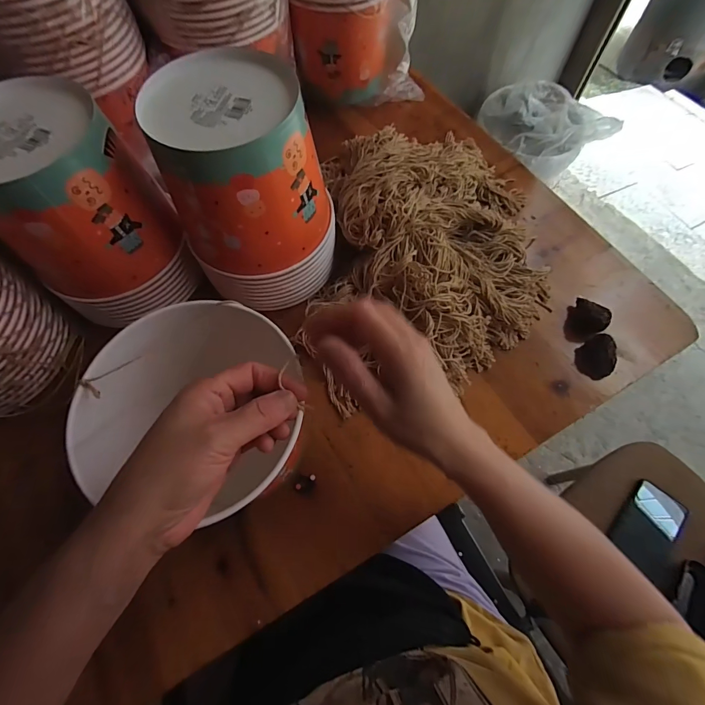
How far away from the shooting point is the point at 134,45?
1.370 ft

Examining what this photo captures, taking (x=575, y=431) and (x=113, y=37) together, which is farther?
(x=575, y=431)

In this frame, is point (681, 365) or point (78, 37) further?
point (681, 365)

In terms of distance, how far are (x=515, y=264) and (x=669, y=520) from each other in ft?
1.680

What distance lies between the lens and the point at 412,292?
38.0 centimetres

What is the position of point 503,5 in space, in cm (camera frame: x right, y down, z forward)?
(37.3, -85.6, 91.6)

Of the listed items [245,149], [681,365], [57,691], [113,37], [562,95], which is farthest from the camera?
[681,365]

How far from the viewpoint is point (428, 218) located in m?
0.418

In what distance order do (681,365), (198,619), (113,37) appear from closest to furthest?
(198,619) < (113,37) < (681,365)

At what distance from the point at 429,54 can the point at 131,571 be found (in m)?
1.124

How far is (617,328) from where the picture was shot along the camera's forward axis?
0.438m

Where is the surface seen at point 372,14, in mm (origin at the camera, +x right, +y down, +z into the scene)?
(25, -428, 471)

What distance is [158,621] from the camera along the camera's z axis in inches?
12.93

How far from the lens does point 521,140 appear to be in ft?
3.210

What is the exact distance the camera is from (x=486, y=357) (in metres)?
0.402

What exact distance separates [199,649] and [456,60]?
1260mm

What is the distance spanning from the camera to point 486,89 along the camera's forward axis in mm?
1098

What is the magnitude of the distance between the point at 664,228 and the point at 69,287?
6.227 feet

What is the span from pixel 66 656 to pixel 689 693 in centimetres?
34.4

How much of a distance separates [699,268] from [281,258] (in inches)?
66.95

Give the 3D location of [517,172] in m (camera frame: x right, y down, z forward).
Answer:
(0.231, -0.253, 0.522)

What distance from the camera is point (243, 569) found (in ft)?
1.116

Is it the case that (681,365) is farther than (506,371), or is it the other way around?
(681,365)
